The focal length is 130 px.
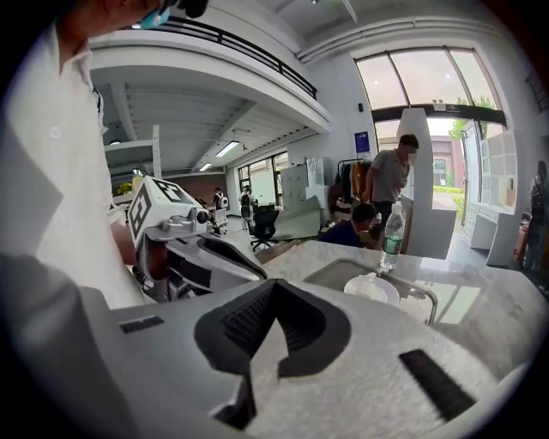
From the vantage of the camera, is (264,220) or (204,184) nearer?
(264,220)

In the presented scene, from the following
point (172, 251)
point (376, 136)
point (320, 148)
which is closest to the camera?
point (172, 251)

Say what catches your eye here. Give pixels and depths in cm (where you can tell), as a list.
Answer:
- marble counter (489, 299)
- white plate (371, 290): 29.9 cm
- grey tray (330, 272): 42.0 cm
- water bottle (393, 230)

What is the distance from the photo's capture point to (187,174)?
4623 millimetres

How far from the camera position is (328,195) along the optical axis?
2809mm

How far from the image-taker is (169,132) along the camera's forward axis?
6.881 ft

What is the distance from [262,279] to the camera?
0.388 ft

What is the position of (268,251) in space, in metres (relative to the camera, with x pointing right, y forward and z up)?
(-0.167, 2.519, -0.753)

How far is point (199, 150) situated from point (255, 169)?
229.0 centimetres

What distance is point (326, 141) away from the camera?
2.921m

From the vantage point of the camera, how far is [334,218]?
288.8 centimetres

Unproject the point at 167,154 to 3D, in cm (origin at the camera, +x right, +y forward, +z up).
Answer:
(-341.6, 314.1, 186.4)

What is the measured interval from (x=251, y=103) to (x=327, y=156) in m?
2.134

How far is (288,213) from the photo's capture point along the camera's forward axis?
11.064 feet

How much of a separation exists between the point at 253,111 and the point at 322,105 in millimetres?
1931

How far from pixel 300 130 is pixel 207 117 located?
240.6 centimetres

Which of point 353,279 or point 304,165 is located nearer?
point 353,279

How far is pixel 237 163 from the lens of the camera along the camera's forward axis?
5285 mm
